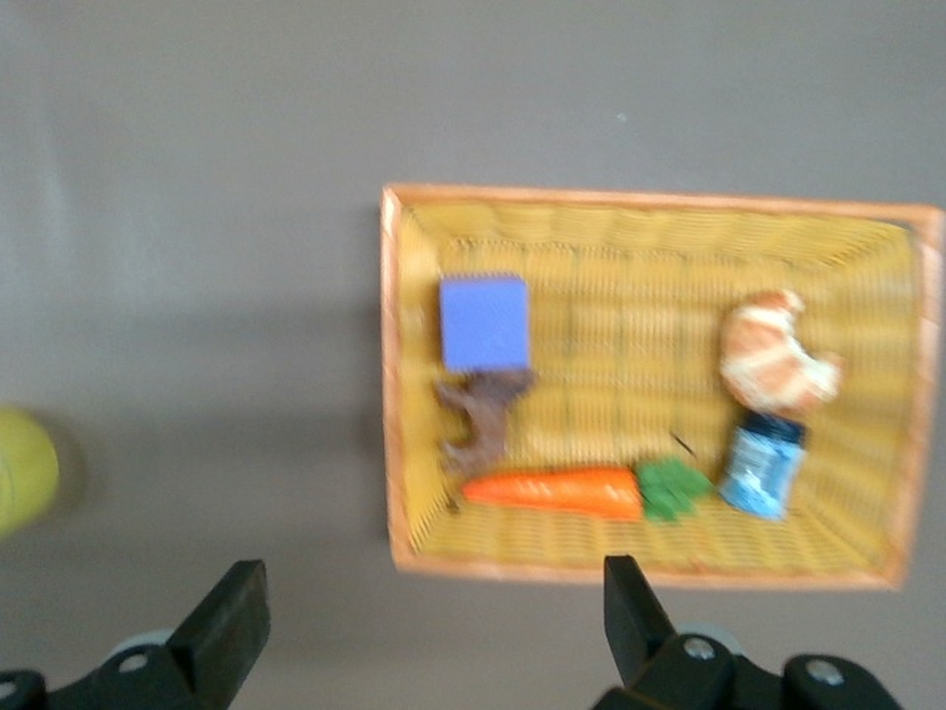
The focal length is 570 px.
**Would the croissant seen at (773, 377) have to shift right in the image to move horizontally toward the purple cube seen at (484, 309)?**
no

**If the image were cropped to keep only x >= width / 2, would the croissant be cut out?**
no

